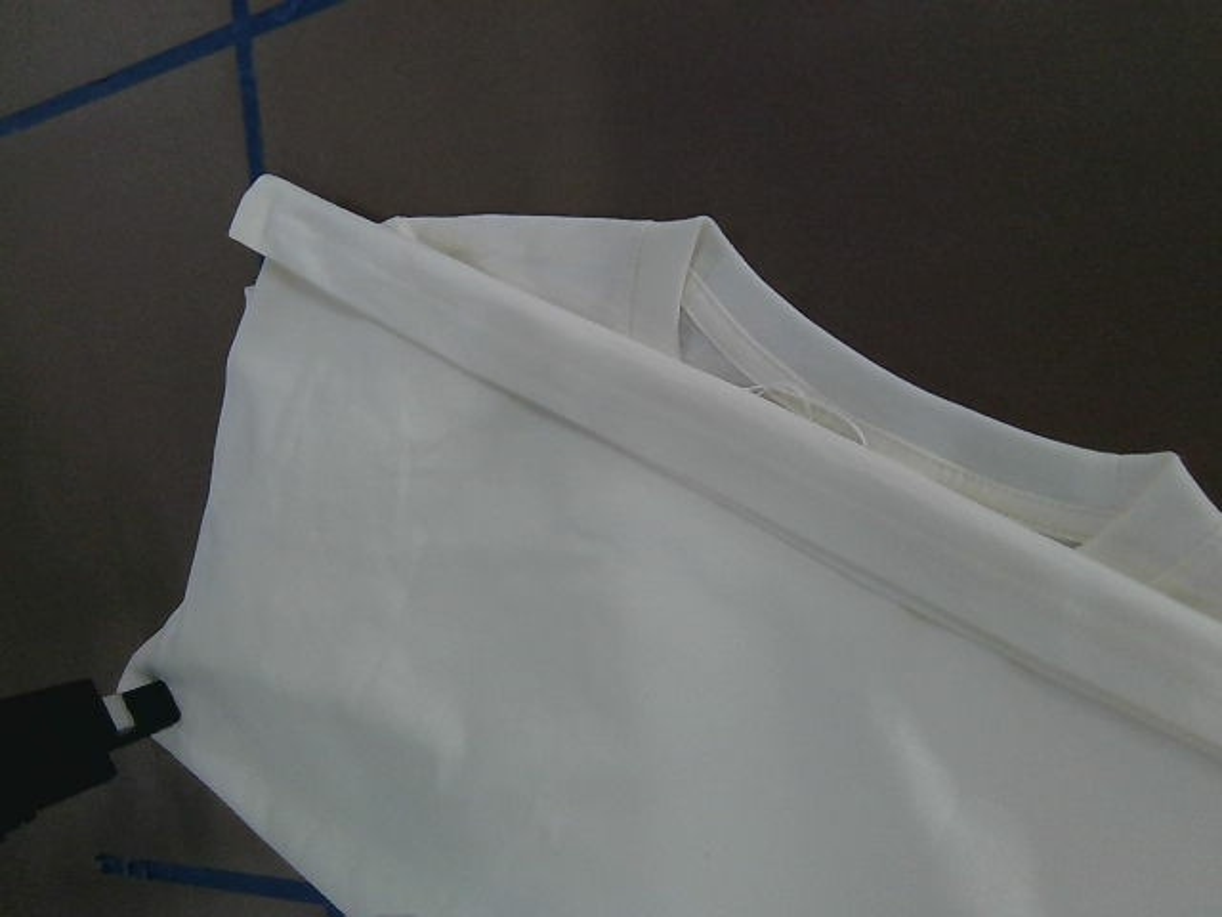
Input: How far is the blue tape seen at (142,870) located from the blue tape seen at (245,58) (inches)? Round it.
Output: approx. 16 in
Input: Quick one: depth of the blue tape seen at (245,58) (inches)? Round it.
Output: approx. 15 in
